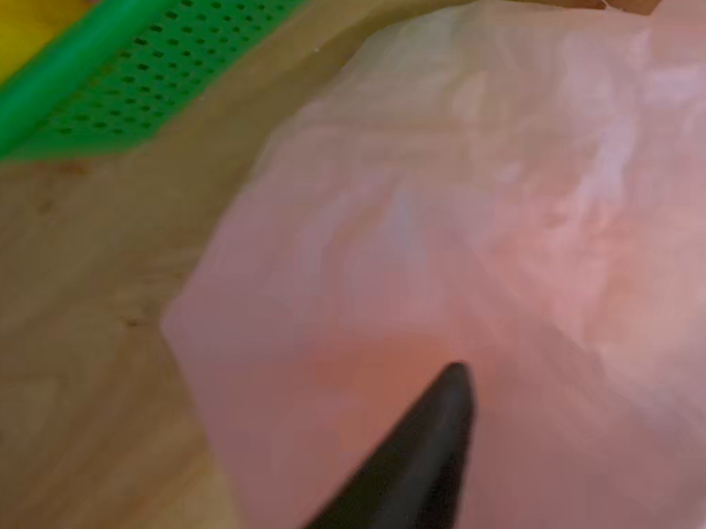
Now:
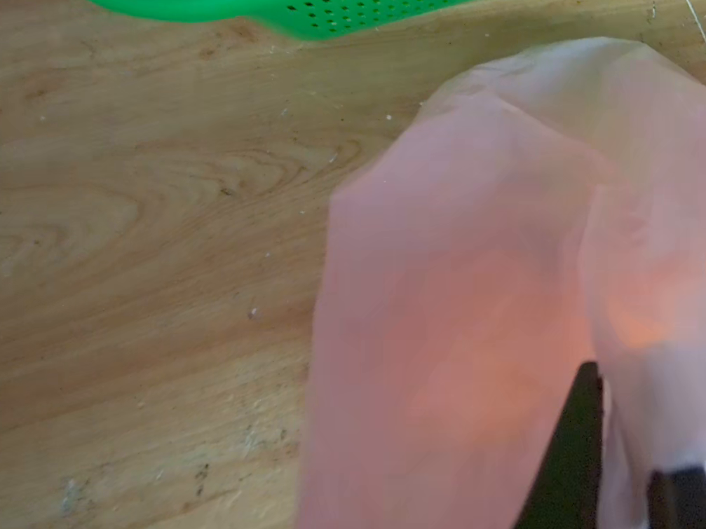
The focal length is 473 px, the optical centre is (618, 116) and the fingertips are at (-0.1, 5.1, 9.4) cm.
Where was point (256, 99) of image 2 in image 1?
[118, 226]
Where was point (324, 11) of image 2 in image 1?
[111, 114]
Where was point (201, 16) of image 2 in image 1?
out of view
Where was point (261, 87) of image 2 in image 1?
[117, 212]
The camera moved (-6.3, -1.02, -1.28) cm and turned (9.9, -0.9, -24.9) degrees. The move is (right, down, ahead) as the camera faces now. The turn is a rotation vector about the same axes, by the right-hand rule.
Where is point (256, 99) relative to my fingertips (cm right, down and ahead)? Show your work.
In image 1: (118, 226)
Lens distortion: small
Corrected for the turn = (118, 226) rotated by (-9.9, 0.9, 24.9) degrees = (109, 86)
Shift in x = 109 − 256 = -147 px
Pixels from centre = 109 − 618 = -509 px
Depth = (focal length × move right − pixels from centre × move ahead) ÷ shift = (473 × (-6.3) − (-509) × (-1.28)) ÷ (-147) = (-2979.9 − 651.52) ÷ (-147) = -3631.42 ÷ (-147) = 24.7 cm
Right of the camera = (x − centre x) × depth ÷ focal length = (256 − 618) × 24.7 ÷ 473 = -18.9 cm
Down from the camera = (y − centre y) × depth ÷ focal length = (99 − 116) × 24.7 ÷ 473 = -0.9 cm
From the fingertips = (right, down, depth) − fingertips = (-18.9, -0.9, 24.7) − (-0.1, 5.1, 9.4) = (-18.8, -6.0, 15.3) cm
If I closed now, would that point be between the fingertips? no
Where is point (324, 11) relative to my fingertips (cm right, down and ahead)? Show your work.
In image 1: (111, 114)
Lens distortion: small
Corrected for the turn = (111, 114) rotated by (-9.9, 0.9, 24.9) degrees = (167, -12)
Shift in x = 167 − 324 = -157 px
Pixels from centre = 167 − 618 = -451 px
Depth = (focal length × move right − pixels from centre × move ahead) ÷ shift = (473 × (-6.3) − (-451) × (-1.28)) ÷ (-157) = (-2979.9 − 577.28) ÷ (-157) = -3557.18 ÷ (-157) = 22.7 cm
Right of the camera ≈ -14.2 cm
Down from the camera ≈ -4.7 cm
From the fingertips = (right, down, depth) − fingertips = (-14.2, -4.7, 22.7) − (-0.1, 5.1, 9.4) = (-14.1, -9.8, 13.3) cm
If I closed now, would that point be between the fingertips? no
